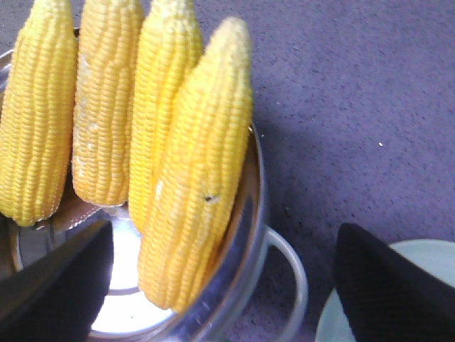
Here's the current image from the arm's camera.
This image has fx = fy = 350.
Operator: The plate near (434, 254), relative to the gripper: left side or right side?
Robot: Right.
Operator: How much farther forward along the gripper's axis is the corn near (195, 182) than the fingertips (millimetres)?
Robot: Roughly 80 mm.
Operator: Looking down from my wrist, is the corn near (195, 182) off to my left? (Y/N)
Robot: Y.
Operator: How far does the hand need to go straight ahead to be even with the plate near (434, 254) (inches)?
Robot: Roughly 6 in.
